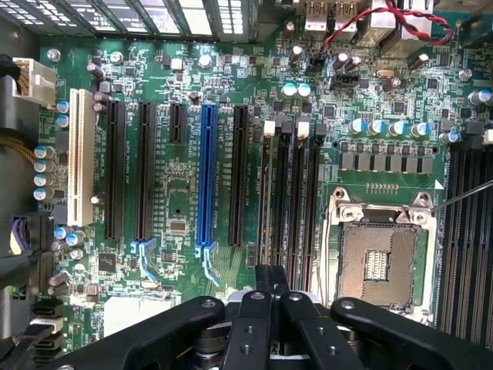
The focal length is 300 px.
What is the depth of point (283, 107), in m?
0.200
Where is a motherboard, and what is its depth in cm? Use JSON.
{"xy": [209, 161], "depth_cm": 19.5}
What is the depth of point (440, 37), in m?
0.193
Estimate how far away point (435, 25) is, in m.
0.188
